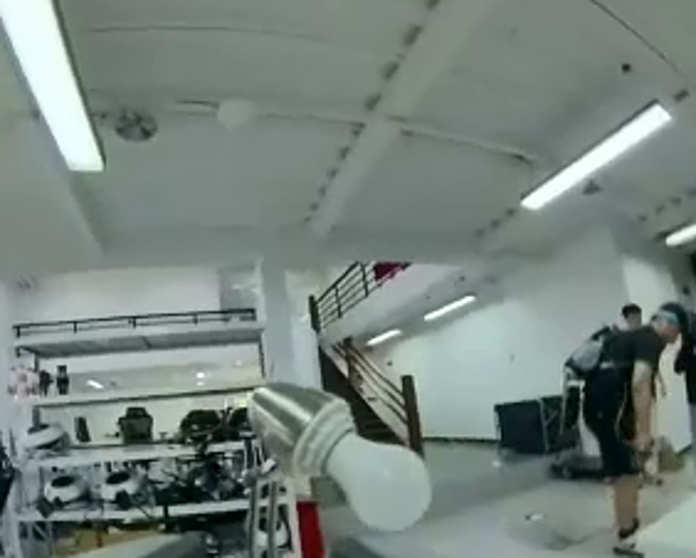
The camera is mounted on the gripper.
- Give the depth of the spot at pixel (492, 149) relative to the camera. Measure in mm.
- 2877 mm
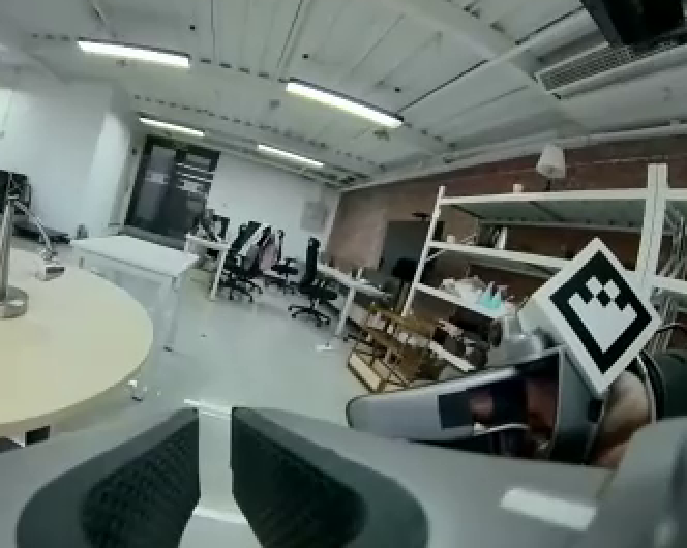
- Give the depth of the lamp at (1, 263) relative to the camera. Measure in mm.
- 370 mm
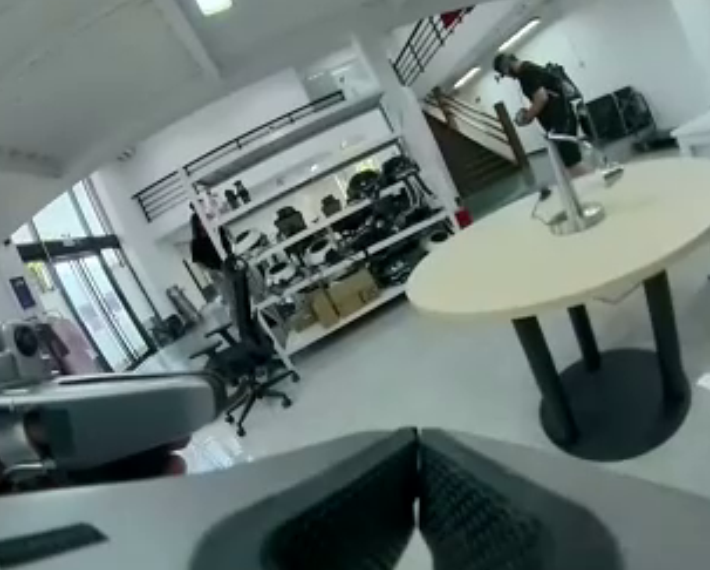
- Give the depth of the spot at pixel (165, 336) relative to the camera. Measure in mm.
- 7744 mm
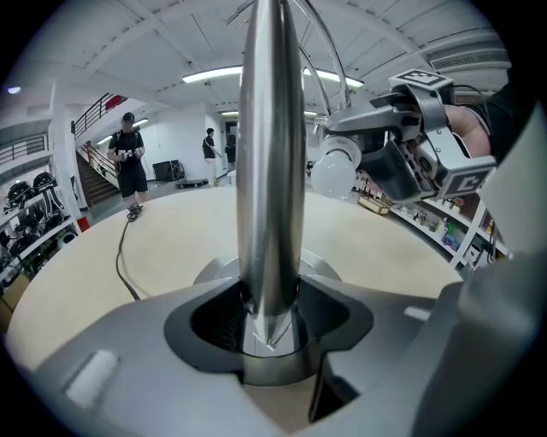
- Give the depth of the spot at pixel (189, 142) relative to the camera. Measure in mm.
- 3585 mm
